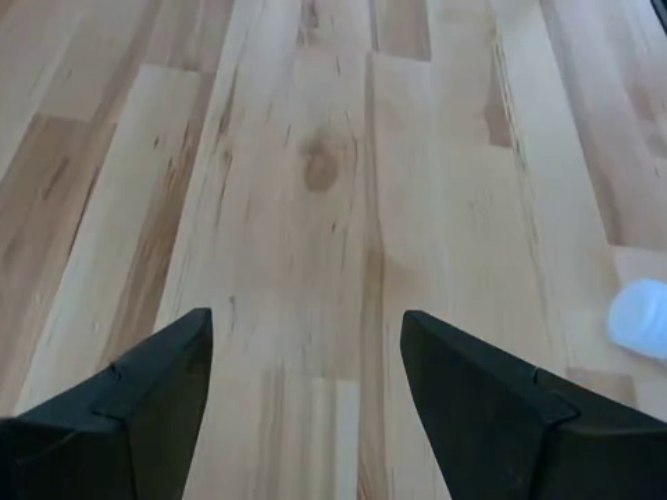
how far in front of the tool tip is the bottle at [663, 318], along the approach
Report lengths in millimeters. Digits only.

70

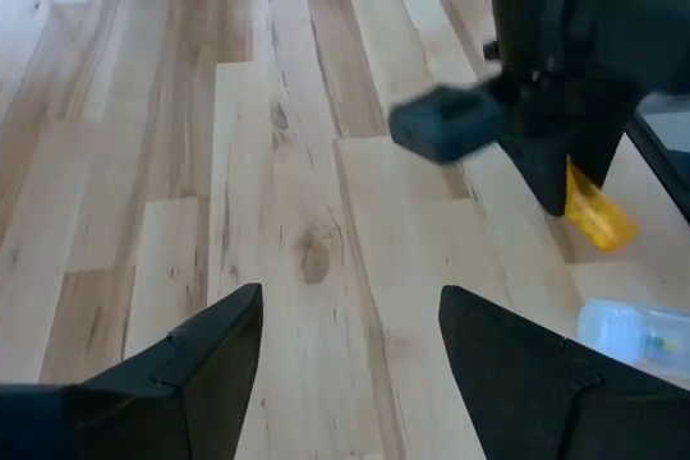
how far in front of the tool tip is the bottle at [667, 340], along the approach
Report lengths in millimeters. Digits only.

88

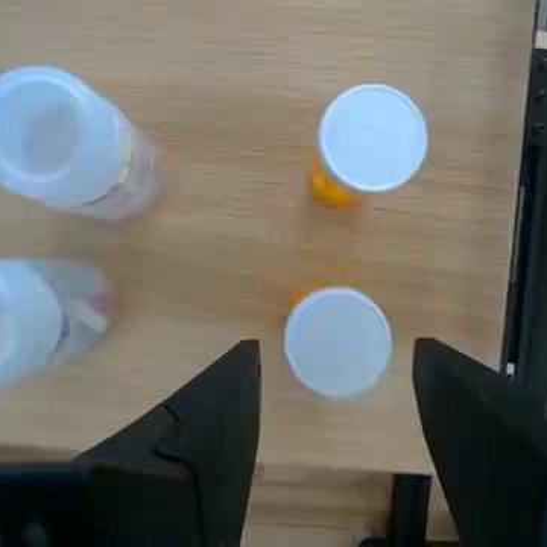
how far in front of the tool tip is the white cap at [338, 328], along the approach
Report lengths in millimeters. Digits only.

12

